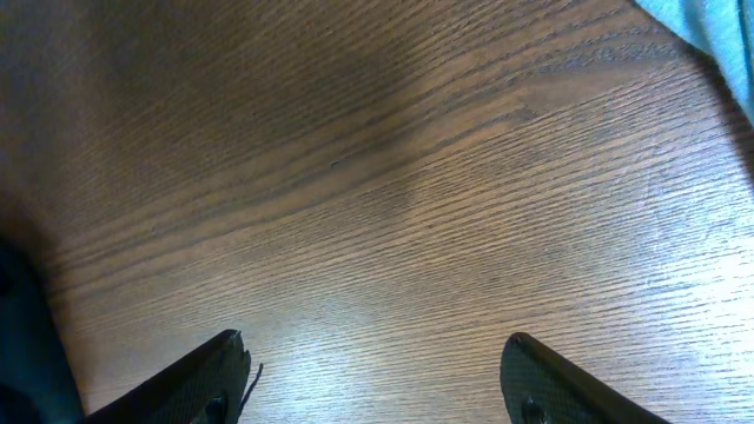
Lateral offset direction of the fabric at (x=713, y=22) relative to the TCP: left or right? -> Easy: right.
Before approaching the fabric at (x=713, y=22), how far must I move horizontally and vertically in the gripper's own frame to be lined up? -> The gripper should go 8.7 cm right and 7.5 cm up.
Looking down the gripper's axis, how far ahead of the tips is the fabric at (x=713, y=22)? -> Around 3.8 cm forward.
